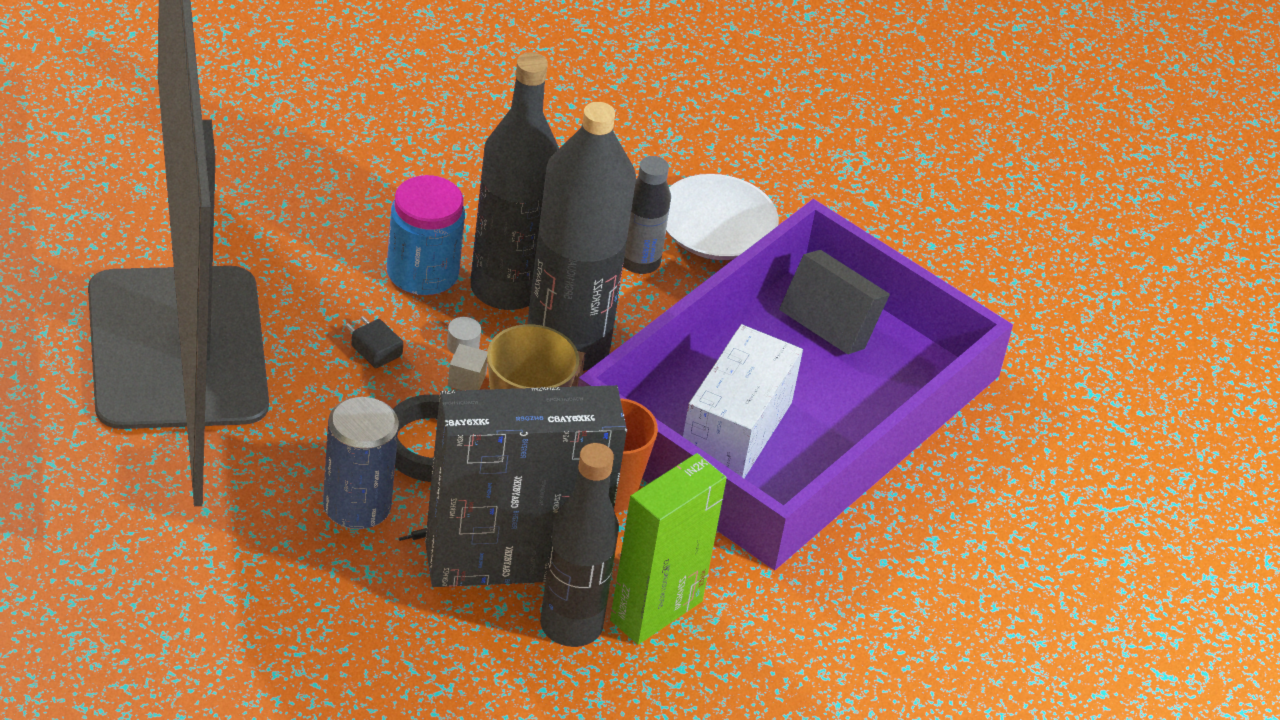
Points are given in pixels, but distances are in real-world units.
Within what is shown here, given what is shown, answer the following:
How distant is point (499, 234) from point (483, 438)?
0.396 meters

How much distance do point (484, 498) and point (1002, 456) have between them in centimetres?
58.6

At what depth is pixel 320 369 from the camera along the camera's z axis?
3280mm

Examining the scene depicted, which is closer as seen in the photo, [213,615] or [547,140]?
[213,615]

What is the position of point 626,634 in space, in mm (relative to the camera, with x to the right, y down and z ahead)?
(-13, 259, 3078)

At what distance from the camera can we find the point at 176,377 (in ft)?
10.615

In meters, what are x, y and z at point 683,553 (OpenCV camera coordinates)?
(0.040, 0.179, 3.025)

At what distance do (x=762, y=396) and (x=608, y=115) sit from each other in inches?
12.57

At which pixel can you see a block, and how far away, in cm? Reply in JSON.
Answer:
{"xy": [467, 368], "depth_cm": 326.0}

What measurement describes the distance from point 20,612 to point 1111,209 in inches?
50.94

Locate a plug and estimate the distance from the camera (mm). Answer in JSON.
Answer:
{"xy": [376, 342], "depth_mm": 3282}

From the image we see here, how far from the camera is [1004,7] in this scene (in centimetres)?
382.1

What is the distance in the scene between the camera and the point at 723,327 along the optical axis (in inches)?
133.22

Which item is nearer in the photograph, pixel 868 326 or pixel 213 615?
pixel 213 615

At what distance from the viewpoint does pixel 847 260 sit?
342.8cm

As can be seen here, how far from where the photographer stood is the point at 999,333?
3.319m

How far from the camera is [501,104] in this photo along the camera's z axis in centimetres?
359.8

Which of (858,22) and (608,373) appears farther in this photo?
(858,22)

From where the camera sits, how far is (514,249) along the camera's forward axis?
331.0 cm
